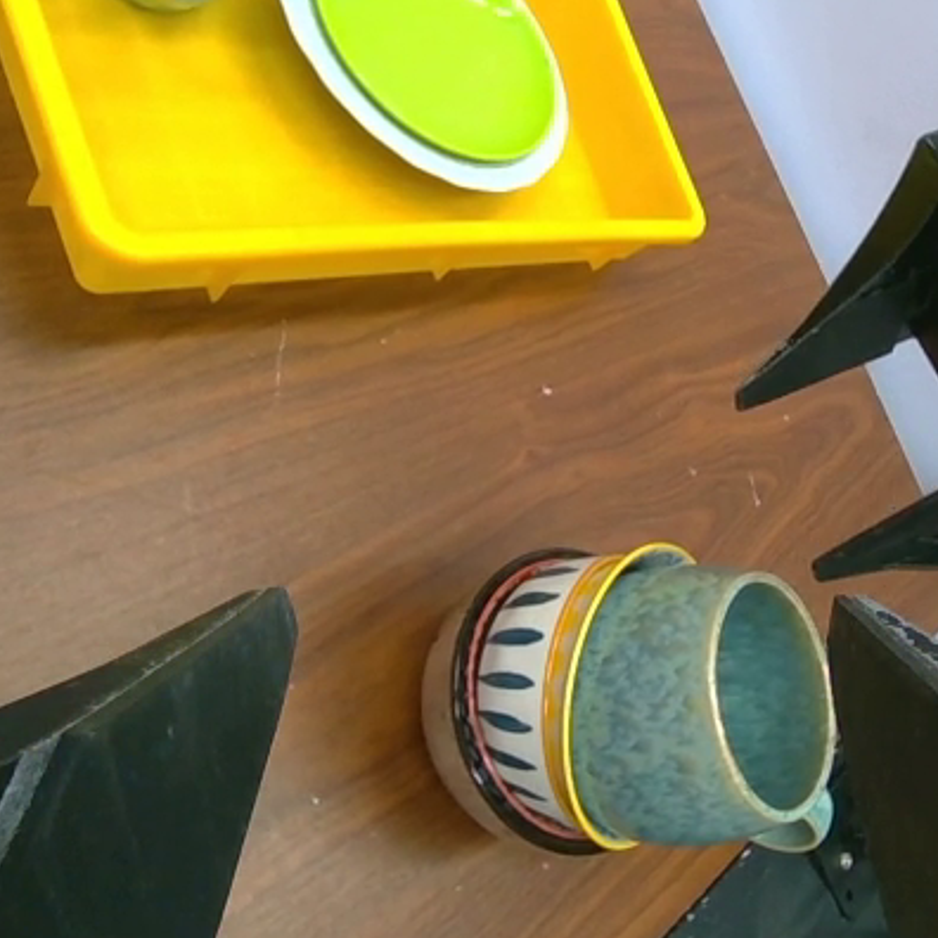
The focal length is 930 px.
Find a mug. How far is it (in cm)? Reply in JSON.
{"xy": [699, 702], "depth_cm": 31.0}
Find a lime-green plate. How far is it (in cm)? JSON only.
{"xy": [437, 36], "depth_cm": 50.7}
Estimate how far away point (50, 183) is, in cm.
33.8
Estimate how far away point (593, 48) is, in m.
0.603
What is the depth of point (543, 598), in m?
0.360
